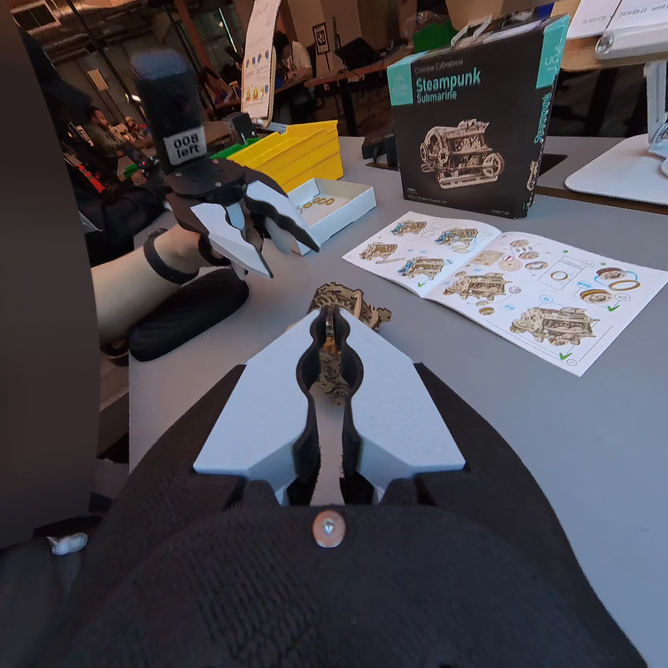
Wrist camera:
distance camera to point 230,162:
11 in
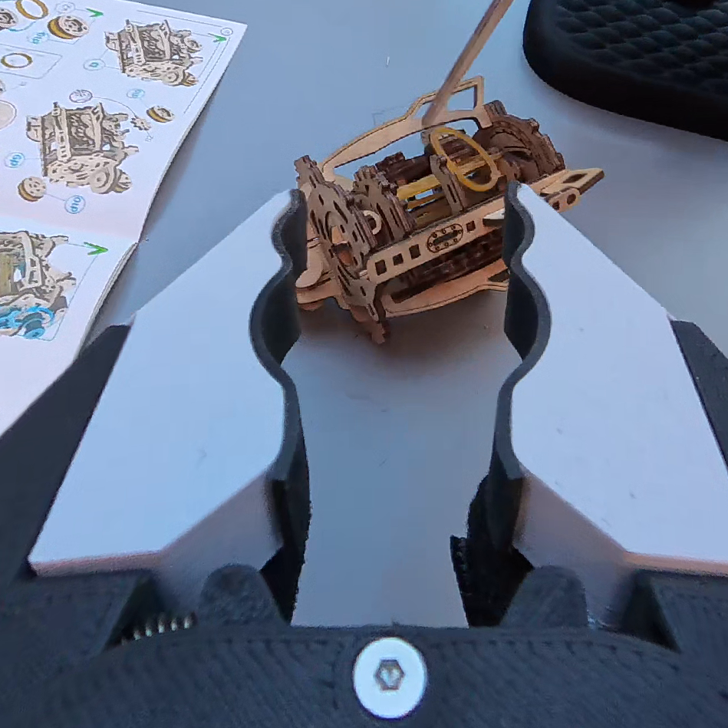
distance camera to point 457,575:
8 in
